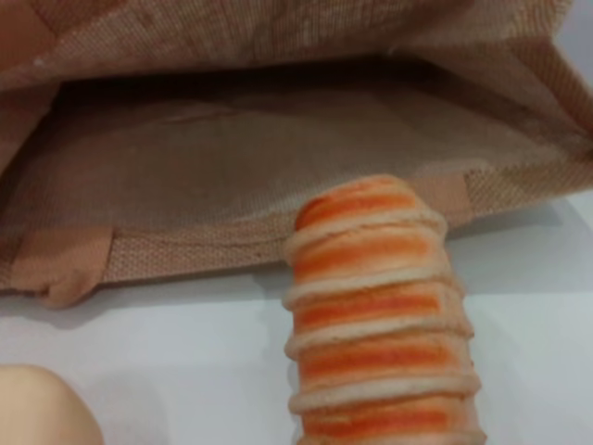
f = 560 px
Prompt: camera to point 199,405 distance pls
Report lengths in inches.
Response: roughly 7.7 inches

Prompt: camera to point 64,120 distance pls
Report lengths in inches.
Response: roughly 11.5 inches

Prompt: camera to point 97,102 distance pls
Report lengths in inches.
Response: roughly 11.8 inches

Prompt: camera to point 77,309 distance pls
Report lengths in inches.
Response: roughly 8.8 inches

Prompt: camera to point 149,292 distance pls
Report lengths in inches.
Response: roughly 9.1 inches

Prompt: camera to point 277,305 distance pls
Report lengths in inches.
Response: roughly 9.1 inches

